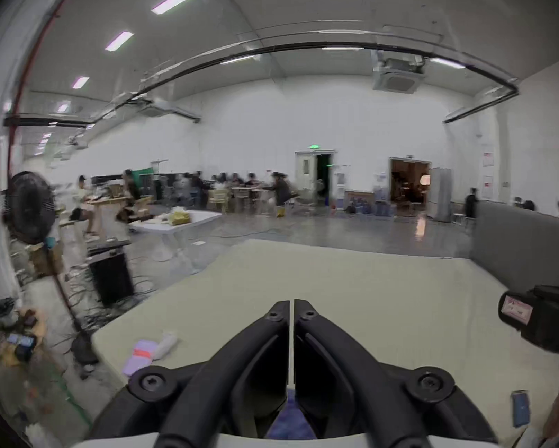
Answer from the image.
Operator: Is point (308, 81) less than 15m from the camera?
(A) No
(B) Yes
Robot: B
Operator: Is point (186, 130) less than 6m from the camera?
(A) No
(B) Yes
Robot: A
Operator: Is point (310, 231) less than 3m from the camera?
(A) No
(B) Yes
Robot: A
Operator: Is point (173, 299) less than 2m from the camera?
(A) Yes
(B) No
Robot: A
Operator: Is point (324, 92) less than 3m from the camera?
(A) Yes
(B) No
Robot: B
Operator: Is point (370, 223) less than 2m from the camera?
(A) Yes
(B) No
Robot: B
